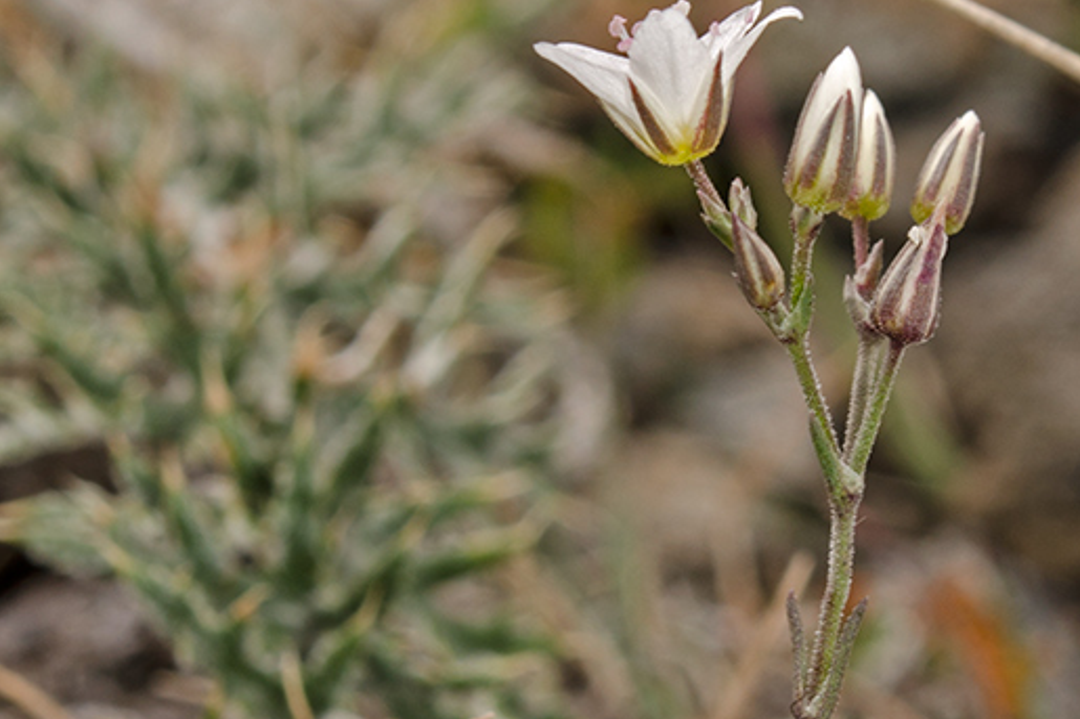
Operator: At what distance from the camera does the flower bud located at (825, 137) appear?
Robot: 13.3 centimeters.
